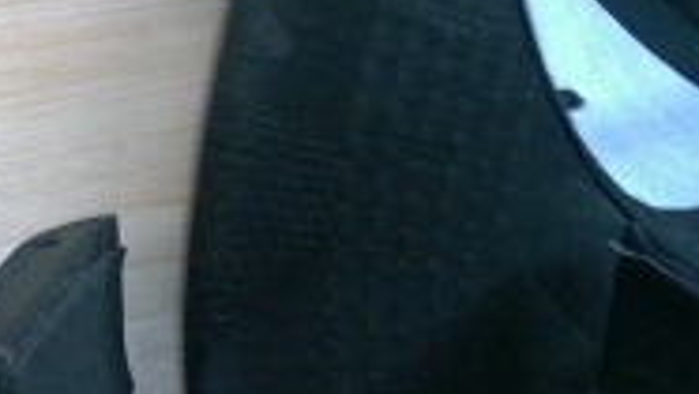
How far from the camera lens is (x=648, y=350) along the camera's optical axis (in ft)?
0.301

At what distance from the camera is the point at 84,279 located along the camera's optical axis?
8.5 cm

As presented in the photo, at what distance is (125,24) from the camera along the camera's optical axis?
19.8 cm

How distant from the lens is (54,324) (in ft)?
0.250

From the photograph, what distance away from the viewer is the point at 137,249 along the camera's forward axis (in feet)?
0.534

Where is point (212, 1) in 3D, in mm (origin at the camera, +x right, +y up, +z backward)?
(-35, 50, -210)

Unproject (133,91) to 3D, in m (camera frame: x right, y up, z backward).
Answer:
(-0.050, 0.024, -0.186)

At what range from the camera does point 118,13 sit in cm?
19.9

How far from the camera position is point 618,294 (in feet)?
0.320

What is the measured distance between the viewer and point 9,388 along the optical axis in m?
0.067

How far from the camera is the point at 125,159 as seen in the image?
175mm
